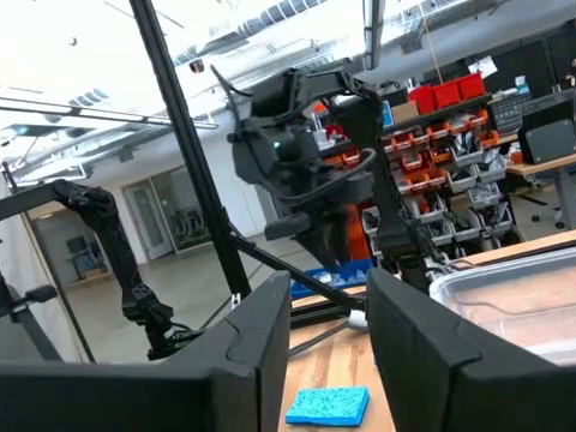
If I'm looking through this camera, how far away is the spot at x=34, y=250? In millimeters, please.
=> Somewhere near 2454 millimeters.
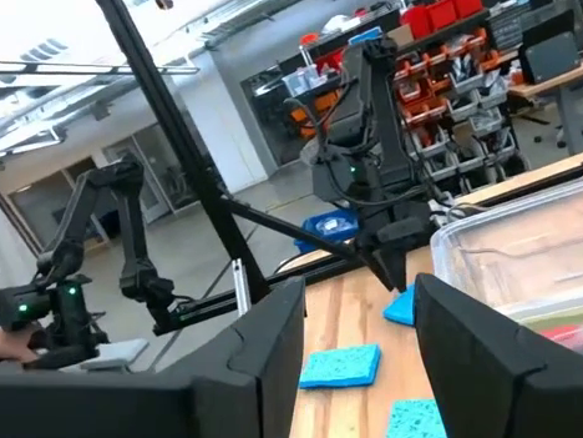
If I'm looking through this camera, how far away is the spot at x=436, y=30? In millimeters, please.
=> Somewhere near 1988 millimeters.
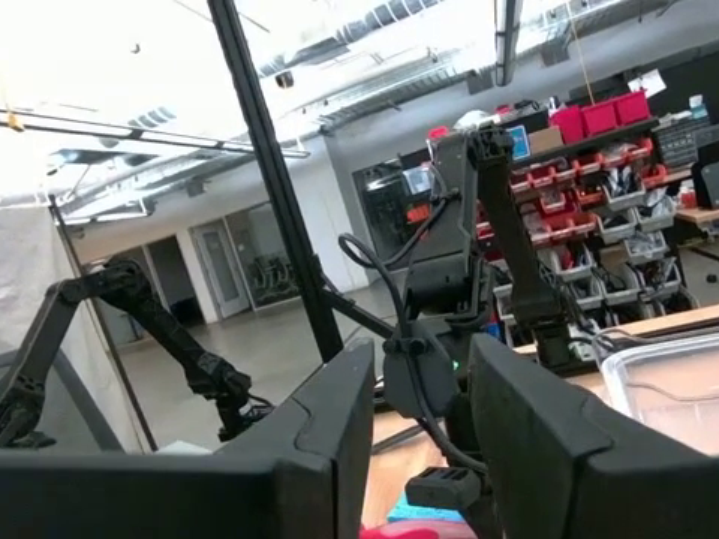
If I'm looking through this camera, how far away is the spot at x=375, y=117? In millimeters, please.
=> Somewhere near 4947 millimeters.
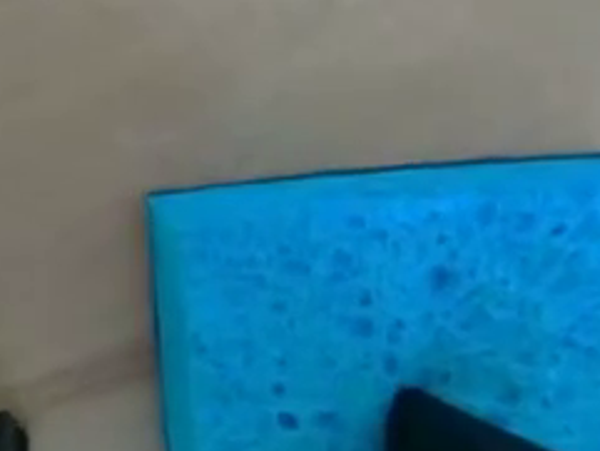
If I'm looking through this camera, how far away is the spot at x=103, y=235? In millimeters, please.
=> Somewhere near 86 millimeters.
